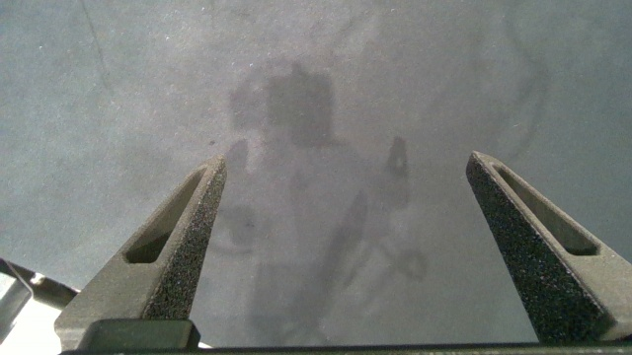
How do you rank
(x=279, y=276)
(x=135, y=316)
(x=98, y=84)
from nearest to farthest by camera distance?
(x=135, y=316)
(x=98, y=84)
(x=279, y=276)

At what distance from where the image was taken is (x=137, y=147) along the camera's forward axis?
19.7 cm

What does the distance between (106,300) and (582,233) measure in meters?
0.116

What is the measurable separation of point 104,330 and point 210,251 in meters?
0.168

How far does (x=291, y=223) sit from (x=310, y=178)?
0.113 ft

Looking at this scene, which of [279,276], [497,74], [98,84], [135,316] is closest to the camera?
[135,316]

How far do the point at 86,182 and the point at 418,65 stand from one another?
22.1cm

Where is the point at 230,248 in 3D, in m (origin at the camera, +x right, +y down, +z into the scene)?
(-0.063, 0.050, 0.223)

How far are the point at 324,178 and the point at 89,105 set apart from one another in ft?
0.485

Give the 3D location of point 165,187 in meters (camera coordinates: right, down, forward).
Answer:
(-0.100, 0.006, 0.206)

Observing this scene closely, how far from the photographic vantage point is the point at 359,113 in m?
0.204

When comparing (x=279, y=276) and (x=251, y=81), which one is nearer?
(x=251, y=81)

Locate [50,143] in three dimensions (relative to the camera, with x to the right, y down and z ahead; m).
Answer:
(-0.162, -0.021, 0.191)

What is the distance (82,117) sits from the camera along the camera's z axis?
0.620 feet

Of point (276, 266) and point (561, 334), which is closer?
point (561, 334)

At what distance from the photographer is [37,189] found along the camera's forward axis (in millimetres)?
199

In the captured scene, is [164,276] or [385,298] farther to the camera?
[385,298]

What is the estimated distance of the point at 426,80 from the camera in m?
0.202

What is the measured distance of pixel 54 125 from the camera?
189 millimetres

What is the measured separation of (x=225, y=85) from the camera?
19.2cm

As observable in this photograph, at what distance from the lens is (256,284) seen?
0.233 metres

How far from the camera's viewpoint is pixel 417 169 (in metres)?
0.219

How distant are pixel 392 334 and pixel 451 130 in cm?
16.5
